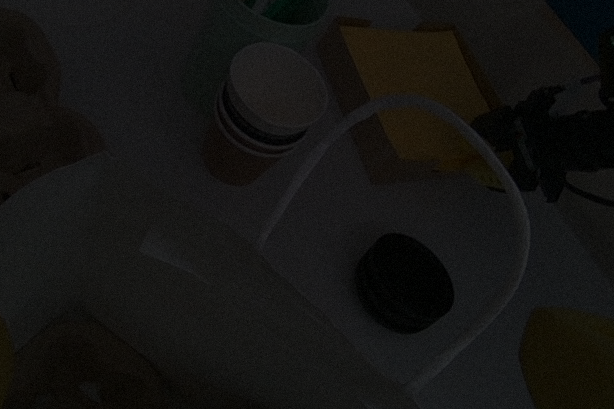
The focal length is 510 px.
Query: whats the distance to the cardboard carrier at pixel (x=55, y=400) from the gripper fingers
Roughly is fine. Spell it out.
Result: Thirty-four centimetres
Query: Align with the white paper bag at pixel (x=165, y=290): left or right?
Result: Left
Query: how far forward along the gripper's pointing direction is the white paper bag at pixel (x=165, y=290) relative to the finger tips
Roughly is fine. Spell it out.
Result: Fourteen centimetres
